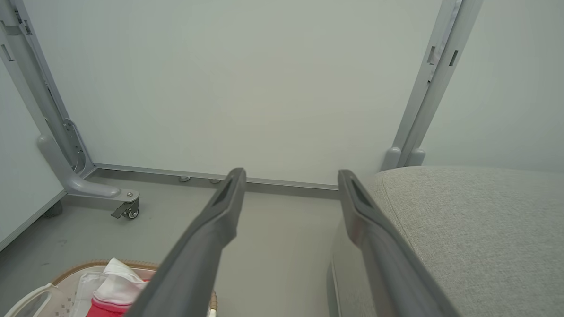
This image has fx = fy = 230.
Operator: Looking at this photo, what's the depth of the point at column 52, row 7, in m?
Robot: 0.502 m
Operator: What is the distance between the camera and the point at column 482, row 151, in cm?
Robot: 62.9 cm
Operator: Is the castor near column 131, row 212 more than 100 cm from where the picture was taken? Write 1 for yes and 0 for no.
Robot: 0
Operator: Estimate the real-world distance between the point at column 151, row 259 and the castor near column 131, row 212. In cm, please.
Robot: 16.6 cm
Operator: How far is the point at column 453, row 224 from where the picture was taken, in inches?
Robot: 10.7 in
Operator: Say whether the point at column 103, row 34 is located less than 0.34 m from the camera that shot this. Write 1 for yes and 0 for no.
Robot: 0
